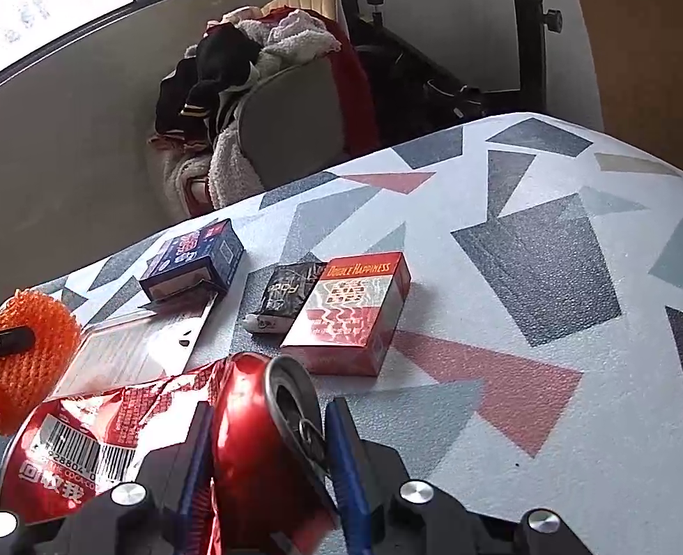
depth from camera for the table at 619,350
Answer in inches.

About 7.4 in

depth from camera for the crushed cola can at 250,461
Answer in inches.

About 3.5 in

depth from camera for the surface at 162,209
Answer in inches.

About 49.9 in

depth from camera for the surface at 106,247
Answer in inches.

About 47.2 in

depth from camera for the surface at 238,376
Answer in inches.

About 4.3 in

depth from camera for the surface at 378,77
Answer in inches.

About 42.5 in

